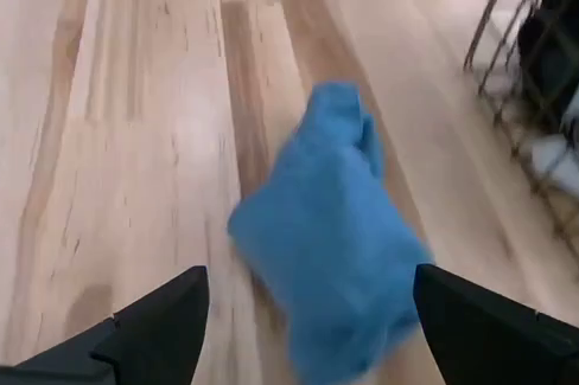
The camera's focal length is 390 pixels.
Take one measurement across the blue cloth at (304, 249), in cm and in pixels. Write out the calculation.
True size ~ 6.0 cm
Endpoints: (254, 272), (396, 208)
Size in the image = sqrt((396 - 254)**2 + (272 - 208)**2) = 156 px
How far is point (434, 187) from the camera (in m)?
0.21
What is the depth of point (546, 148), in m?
0.20
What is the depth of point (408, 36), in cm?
28.0
